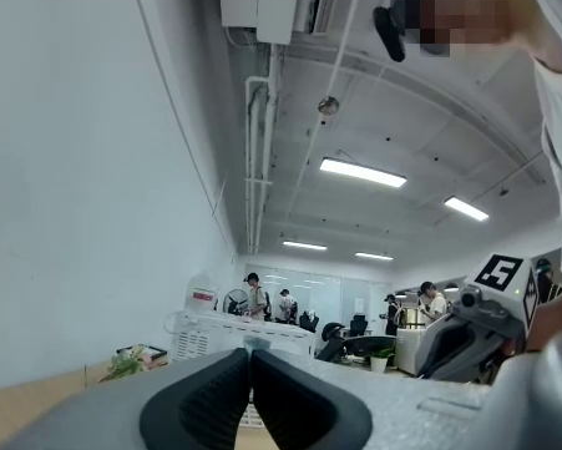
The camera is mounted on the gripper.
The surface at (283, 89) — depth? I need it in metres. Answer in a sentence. The surface at (283, 89) lies at roughly 2.25 m from the camera.
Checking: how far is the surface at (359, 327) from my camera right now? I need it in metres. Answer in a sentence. The distance between the lens and the surface at (359, 327) is 4.73 m.
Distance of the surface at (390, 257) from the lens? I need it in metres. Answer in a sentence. The surface at (390, 257) lies at roughly 5.58 m from the camera.
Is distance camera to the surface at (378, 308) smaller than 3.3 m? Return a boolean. false
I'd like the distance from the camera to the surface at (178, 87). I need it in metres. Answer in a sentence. From the look of it, the surface at (178, 87) is 0.99 m from the camera.
